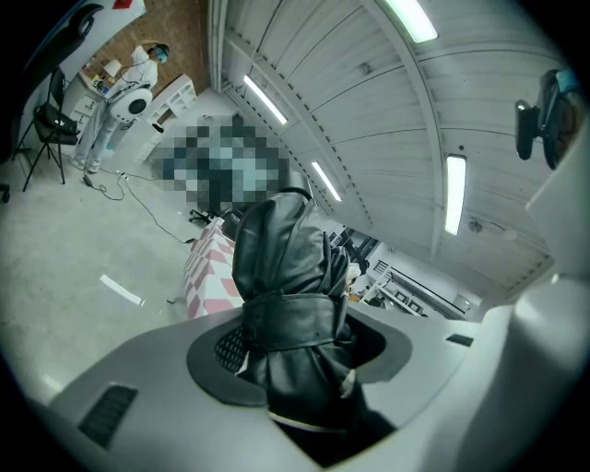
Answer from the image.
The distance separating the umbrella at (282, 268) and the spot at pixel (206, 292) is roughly 28.6 cm.
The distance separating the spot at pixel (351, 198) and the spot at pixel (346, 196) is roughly 28.7 cm.
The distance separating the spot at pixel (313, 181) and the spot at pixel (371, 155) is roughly 268.4 cm.
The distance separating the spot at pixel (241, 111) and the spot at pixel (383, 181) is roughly 413.8 cm.
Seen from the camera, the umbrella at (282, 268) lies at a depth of 9.2 cm.
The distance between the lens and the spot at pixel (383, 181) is 227.1 cm.
